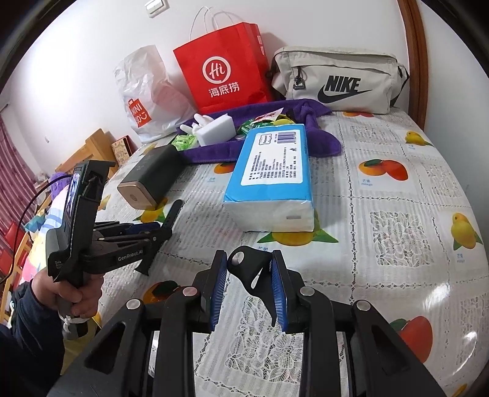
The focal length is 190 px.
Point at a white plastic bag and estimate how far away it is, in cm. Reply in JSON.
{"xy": [155, 106], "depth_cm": 45.5}
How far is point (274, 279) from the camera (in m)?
0.099
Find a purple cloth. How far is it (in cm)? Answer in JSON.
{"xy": [321, 143], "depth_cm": 28.0}
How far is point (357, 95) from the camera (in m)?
0.339
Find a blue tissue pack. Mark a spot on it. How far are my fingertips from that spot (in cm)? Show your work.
Where the fingertips would meet: pixel (250, 259), depth ≈ 12.9 cm
Blue tissue pack: pixel (269, 194), depth ≈ 17.8 cm
Ahead = object depth - fingertip depth = 17.8 - 12.9 = 4.9 cm
Right of the fingertips ≈ 1.8 cm
Down from the fingertips ≈ -4.9 cm
Straight-line distance = √(ahead² + right² + down²) = √(4.9² + 1.8² + (-4.9)²) = 7.2 cm
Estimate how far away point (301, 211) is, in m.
0.178
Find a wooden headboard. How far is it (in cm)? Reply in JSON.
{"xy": [97, 148], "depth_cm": 76.6}
